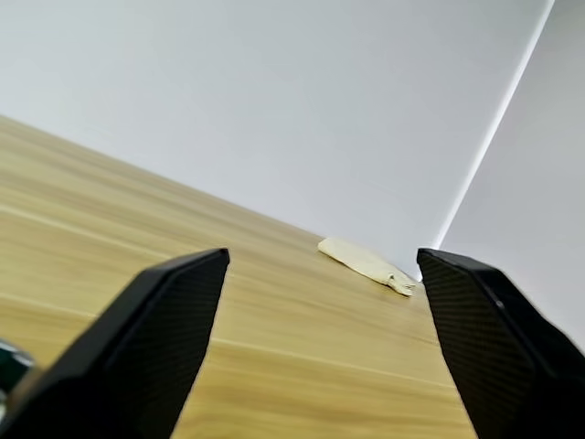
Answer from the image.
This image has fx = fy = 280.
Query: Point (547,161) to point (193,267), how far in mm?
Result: 773 millimetres
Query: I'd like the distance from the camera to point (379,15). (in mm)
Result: 582 millimetres
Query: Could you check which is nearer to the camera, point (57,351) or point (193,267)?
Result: Point (193,267)
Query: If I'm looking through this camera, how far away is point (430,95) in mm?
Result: 661 millimetres
